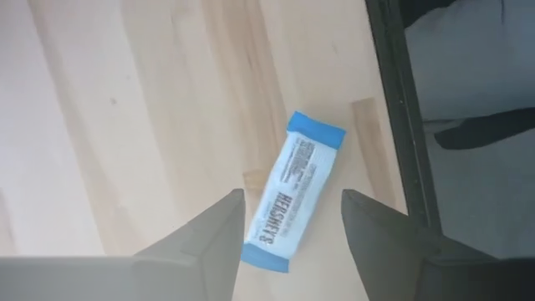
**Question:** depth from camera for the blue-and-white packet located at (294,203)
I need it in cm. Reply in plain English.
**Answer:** Somewhere near 15.3 cm.

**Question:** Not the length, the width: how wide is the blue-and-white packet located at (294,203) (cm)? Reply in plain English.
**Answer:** 3.0 cm

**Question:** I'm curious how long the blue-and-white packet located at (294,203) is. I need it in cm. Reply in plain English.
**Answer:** Around 9.0 cm, longest side.

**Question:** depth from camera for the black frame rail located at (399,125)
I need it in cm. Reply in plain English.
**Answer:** The camera is 16.8 cm from the black frame rail located at (399,125).

